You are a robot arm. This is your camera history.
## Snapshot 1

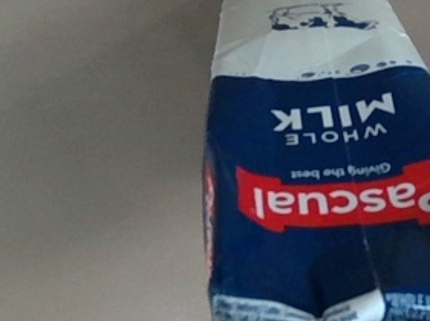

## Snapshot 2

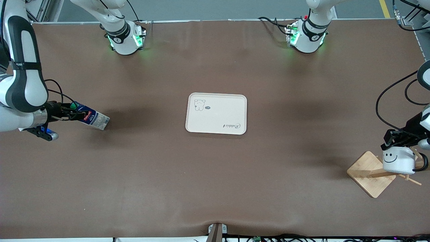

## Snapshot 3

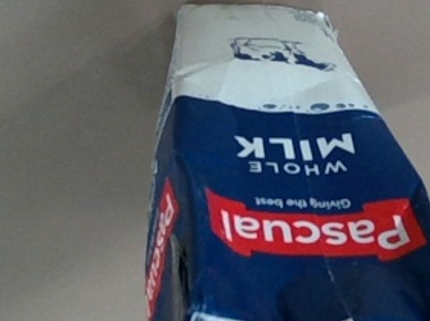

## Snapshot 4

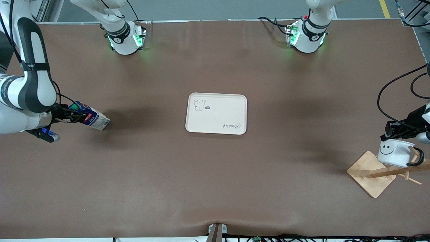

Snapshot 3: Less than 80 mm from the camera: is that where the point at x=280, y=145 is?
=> Nope
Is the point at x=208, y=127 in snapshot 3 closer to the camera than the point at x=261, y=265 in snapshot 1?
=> Nope
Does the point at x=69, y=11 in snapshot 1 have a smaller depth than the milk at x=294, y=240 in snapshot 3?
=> Nope
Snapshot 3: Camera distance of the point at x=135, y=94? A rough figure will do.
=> ~313 mm
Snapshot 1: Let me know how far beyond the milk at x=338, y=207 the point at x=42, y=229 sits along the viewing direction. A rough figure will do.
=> ~275 mm
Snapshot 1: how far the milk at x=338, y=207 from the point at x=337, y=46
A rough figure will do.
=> ~73 mm
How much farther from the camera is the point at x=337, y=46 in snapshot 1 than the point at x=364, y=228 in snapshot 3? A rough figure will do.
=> 48 mm
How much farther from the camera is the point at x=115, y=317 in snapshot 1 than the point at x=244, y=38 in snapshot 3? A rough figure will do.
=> 235 mm
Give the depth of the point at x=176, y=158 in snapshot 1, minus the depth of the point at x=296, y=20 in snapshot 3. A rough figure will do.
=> 101 mm
